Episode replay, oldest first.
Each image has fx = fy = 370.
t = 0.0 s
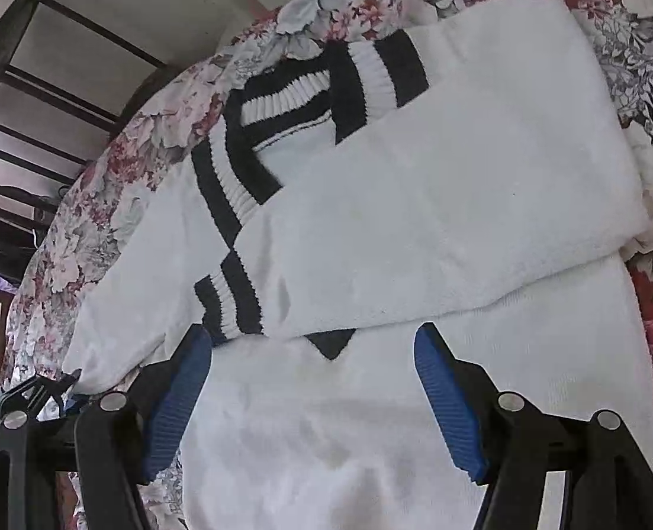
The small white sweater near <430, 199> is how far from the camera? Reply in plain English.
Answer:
The depth of the small white sweater near <430, 199> is 8 inches.
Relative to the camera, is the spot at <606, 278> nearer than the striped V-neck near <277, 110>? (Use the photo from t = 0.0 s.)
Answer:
Yes
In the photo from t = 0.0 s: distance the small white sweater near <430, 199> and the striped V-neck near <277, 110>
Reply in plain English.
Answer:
The small white sweater near <430, 199> and the striped V-neck near <277, 110> are 6 inches apart.
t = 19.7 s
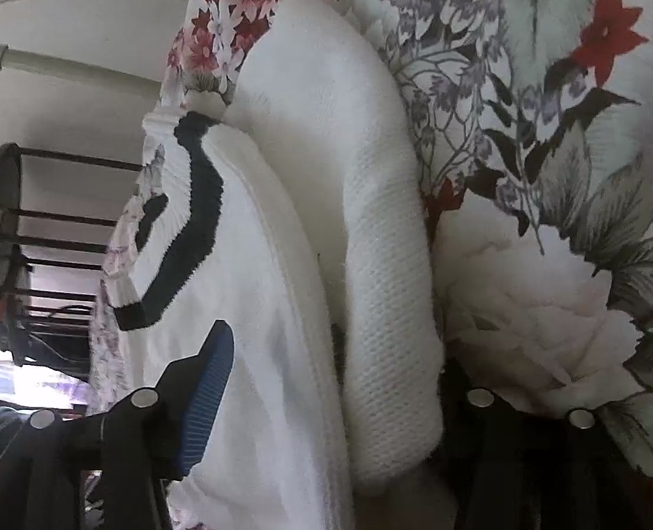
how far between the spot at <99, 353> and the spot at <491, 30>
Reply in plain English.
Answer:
Taking depth into account, the spot at <99, 353> and the spot at <491, 30> are 27 inches apart.
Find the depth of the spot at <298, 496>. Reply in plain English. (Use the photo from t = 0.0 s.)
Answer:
In camera coordinates, the spot at <298, 496> has a depth of 8 inches.
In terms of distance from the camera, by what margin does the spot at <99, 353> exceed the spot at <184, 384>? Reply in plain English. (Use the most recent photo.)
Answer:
The depth of the spot at <99, 353> exceeds that of the spot at <184, 384> by 18 inches.
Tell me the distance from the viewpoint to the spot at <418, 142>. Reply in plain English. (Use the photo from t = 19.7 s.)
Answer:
The spot at <418, 142> is at a depth of 4 inches.
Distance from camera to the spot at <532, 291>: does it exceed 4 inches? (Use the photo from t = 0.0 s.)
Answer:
Yes
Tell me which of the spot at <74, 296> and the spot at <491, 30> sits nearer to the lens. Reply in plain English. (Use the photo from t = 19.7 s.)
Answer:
Out of the spot at <74, 296> and the spot at <491, 30>, closest to the camera is the spot at <491, 30>.
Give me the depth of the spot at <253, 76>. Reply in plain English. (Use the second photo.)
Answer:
The camera depth at the spot at <253, 76> is 6 inches.
